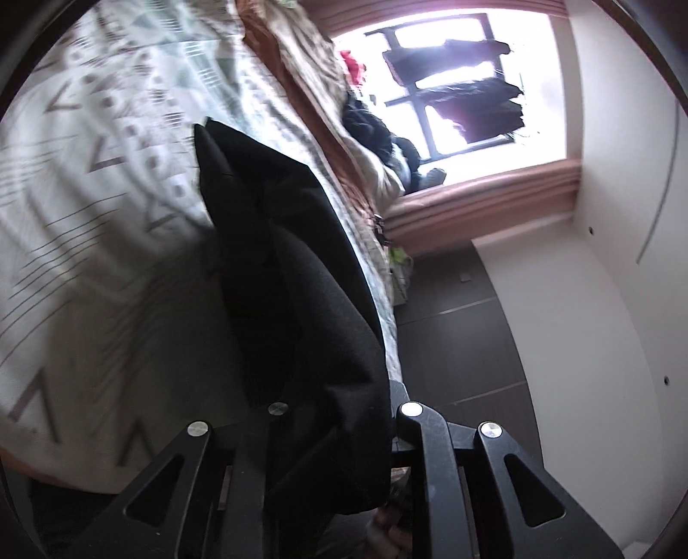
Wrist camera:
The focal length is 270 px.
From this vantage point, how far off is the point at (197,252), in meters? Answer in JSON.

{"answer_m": 0.216}

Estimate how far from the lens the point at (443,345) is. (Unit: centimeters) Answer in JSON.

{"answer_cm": 178.1}

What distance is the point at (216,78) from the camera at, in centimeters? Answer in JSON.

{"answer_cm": 31.1}

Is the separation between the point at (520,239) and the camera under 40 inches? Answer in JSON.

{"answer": false}

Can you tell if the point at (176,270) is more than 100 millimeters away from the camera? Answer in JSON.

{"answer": true}

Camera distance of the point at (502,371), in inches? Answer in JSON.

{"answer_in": 58.2}

